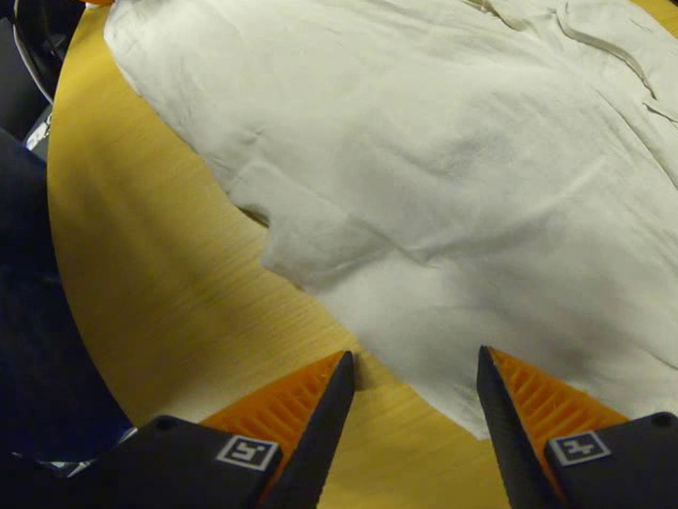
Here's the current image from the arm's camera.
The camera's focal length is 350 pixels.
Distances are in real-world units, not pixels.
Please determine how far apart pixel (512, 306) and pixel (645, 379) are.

The distance of pixel (512, 306) from pixel (645, 379) is about 92 mm.

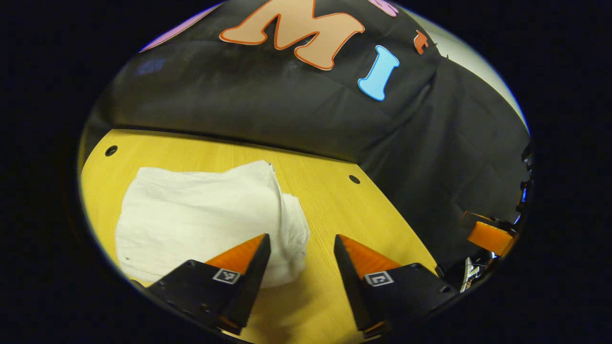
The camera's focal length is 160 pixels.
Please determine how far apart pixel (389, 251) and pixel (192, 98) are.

The distance of pixel (389, 251) from pixel (192, 98) is about 650 mm.

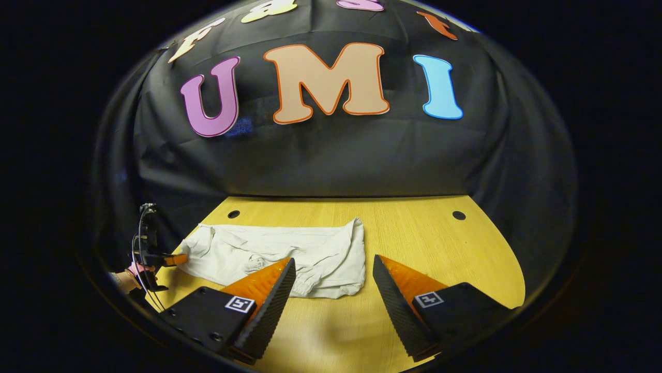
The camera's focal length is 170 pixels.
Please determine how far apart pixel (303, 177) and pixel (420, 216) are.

The distance of pixel (303, 177) from pixel (420, 216) is about 460 mm.

